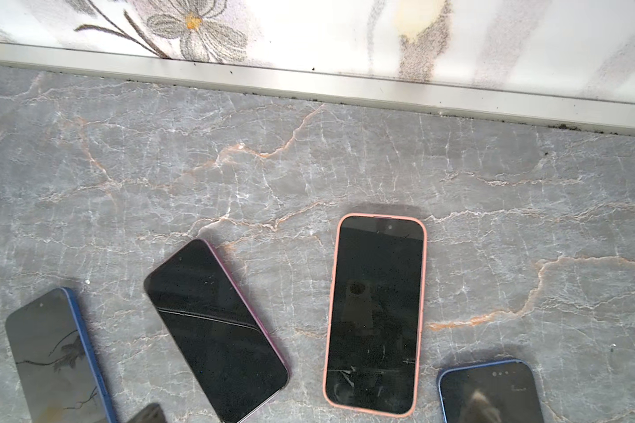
With x increasing rightward in the image, would sorting the list [the blue-edged phone at (503, 380), the pink-cased phone at (373, 215)] by descending x leave it unchanged? Answer: Yes
Drawing a vertical line through the pink-edged phone at (381, 243), how many of the blue-edged phone at (503, 380) and the pink-edged phone at (381, 243) lie strictly to its right in the picture: one or none? Answer: One
Should a hand pushing the pink-cased phone at (373, 215) toward the gripper rest on its left side, camera's view? Answer: No
To make more packing room between the gripper and the pink-edged phone at (381, 243), which direction should the pink-edged phone at (381, 243) be pushed, as seen from the camera, right or left? Answer: Right
